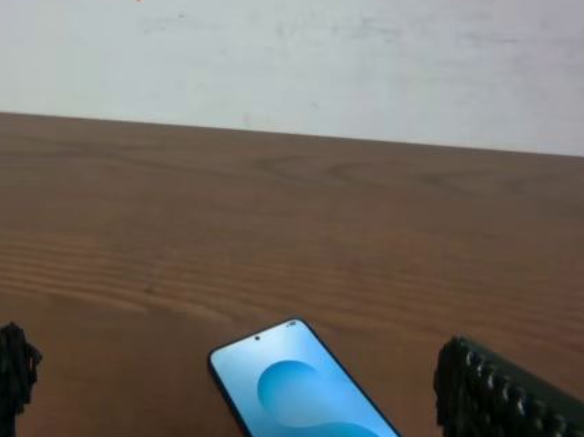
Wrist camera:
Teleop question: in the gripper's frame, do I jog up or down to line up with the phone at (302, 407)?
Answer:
Down
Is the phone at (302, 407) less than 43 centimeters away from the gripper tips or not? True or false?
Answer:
True
